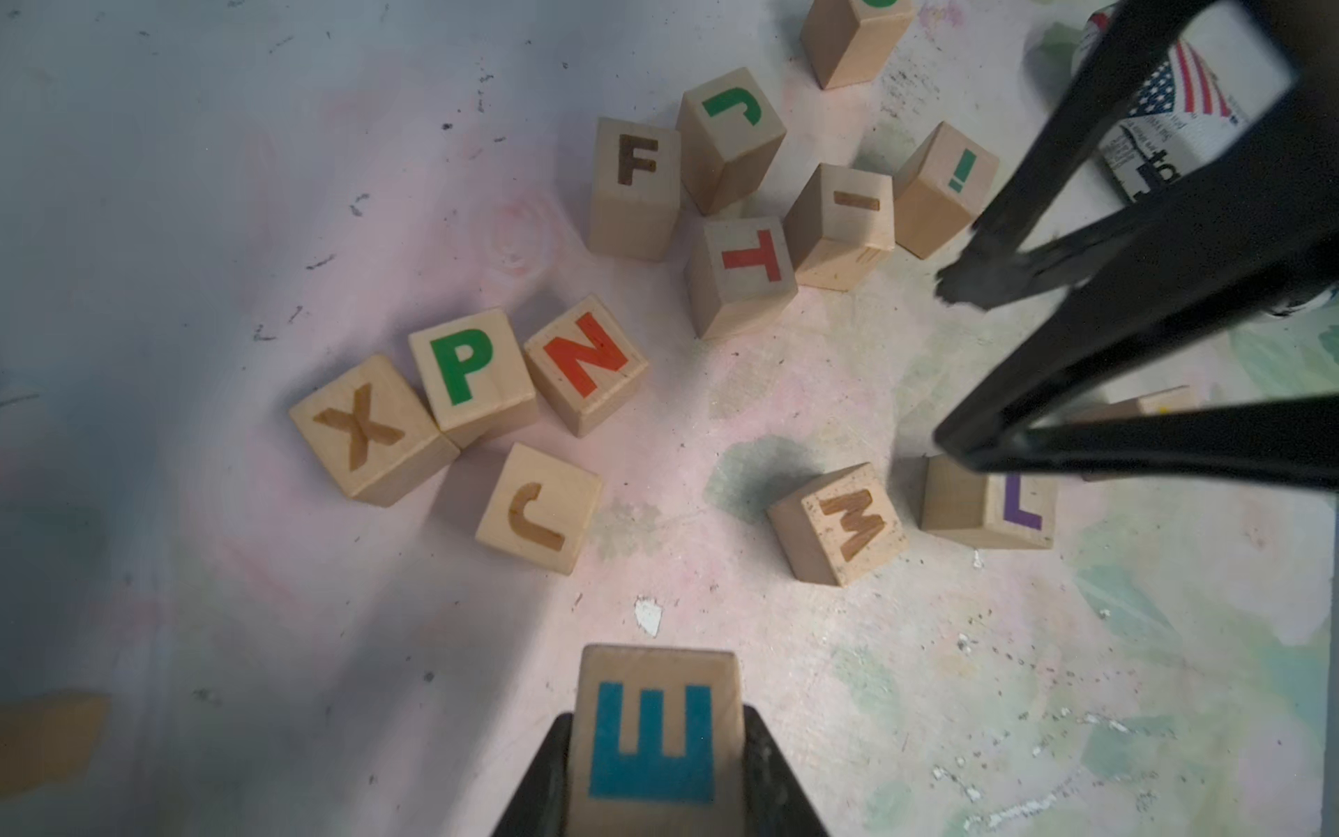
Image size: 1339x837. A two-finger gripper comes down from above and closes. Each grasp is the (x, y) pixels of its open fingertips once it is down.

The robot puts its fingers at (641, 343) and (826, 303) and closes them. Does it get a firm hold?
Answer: Yes

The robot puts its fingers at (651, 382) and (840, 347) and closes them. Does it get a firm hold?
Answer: No

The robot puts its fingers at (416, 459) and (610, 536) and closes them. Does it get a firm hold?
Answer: No

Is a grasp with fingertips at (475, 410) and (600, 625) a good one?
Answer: No

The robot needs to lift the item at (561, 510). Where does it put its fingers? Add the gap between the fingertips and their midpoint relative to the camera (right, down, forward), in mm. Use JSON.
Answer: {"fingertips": [[471, 479], [618, 541]], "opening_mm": 50, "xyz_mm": [-35, 19, 151]}

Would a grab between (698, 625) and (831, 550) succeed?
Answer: No

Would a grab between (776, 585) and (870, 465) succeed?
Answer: Yes

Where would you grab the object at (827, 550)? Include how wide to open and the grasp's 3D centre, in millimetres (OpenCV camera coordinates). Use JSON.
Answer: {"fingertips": [[774, 435], [881, 609]], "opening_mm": 69, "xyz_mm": [62, 25, 169]}

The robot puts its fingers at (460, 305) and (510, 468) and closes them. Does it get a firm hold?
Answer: No

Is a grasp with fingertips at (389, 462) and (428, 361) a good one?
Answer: No

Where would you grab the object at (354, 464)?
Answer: [[362, 532], [452, 301]]

